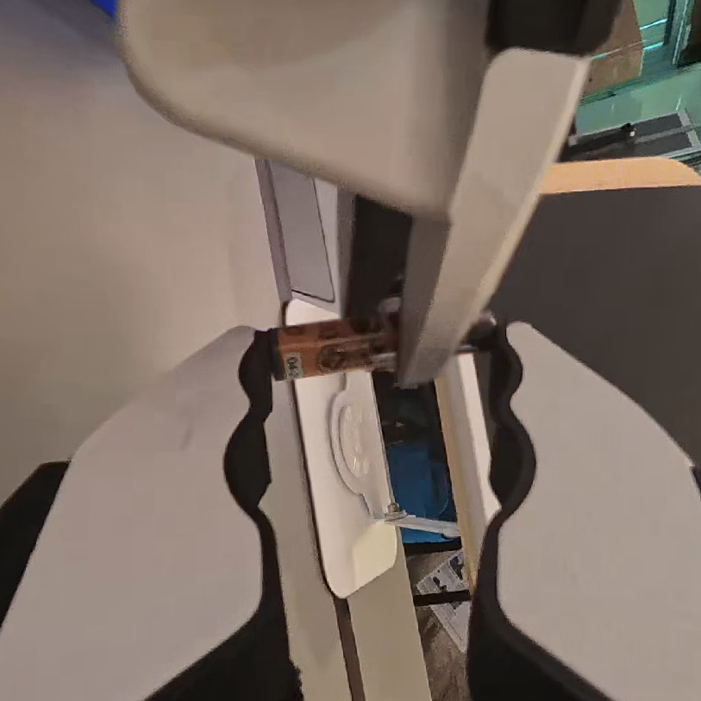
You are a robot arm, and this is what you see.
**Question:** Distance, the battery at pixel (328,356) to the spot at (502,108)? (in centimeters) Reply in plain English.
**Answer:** A straight line from the battery at pixel (328,356) to the spot at (502,108) would be 5.7 centimeters long.

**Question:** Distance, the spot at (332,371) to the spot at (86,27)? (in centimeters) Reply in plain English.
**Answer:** A straight line from the spot at (332,371) to the spot at (86,27) would be 32.2 centimeters long.

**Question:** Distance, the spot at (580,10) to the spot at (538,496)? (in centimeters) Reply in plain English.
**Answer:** A straight line from the spot at (580,10) to the spot at (538,496) would be 6.0 centimeters long.

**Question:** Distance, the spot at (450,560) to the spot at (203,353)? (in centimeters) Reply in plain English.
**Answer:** A straight line from the spot at (450,560) to the spot at (203,353) would be 249.4 centimeters long.

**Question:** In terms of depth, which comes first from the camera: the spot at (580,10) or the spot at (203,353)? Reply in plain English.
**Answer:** Between the spot at (580,10) and the spot at (203,353), the one that comes first in depth is the spot at (580,10).

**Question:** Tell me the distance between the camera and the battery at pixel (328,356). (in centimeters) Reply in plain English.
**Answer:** The estimated depth of the battery at pixel (328,356) from the camera is 13.1 centimeters.

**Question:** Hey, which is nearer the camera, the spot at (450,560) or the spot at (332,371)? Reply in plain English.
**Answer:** Of the two, the spot at (450,560) and the spot at (332,371), the one nearest the camera is the spot at (332,371).

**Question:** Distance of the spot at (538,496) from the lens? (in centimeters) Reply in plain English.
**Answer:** The picture puts the spot at (538,496) at a depth of 8.5 centimeters.

